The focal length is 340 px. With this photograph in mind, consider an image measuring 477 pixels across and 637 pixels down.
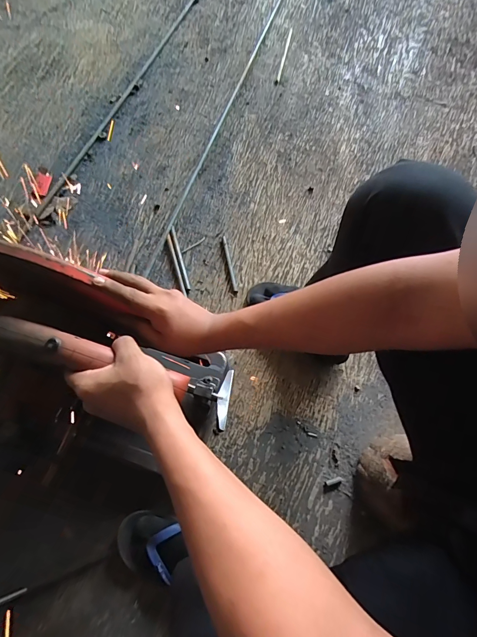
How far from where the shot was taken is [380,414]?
72.5 cm

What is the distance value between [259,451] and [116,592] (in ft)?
1.182

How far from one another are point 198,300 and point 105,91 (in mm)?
747

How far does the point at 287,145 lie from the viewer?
95.2 cm

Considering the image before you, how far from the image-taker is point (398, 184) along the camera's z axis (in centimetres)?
33.3

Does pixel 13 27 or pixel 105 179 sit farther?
pixel 13 27

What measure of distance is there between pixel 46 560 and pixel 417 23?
176.1 cm

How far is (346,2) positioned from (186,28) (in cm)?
54.4

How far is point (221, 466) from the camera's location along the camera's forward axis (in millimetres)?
289

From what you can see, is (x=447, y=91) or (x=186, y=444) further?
(x=447, y=91)

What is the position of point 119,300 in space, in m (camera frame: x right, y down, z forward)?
(-0.136, -0.020, 0.391)

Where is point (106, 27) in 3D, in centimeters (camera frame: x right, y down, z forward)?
(-43.7, -96.1, 113.4)

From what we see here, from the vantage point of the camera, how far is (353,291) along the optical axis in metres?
0.307

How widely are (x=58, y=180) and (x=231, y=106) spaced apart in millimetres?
530

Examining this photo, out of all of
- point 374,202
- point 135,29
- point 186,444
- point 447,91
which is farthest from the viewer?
point 135,29

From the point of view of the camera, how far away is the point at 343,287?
1.028 ft

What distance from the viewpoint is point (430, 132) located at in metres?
0.964

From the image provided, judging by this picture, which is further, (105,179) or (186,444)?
(105,179)

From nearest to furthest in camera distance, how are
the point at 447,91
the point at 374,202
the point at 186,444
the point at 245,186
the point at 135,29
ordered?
the point at 186,444
the point at 374,202
the point at 245,186
the point at 447,91
the point at 135,29

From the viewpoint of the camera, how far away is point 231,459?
702mm

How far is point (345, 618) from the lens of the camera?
0.641ft

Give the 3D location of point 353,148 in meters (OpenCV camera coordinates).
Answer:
(0.317, -0.468, 0.946)

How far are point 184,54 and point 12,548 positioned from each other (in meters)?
1.367
